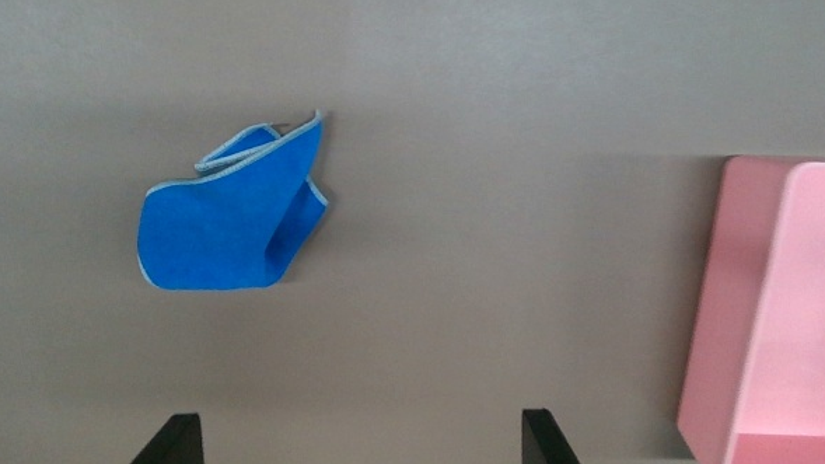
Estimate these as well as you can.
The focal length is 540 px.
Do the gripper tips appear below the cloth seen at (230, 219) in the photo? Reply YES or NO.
YES
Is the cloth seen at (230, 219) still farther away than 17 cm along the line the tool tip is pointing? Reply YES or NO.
YES
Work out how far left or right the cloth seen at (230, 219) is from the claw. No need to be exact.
14 cm to the left
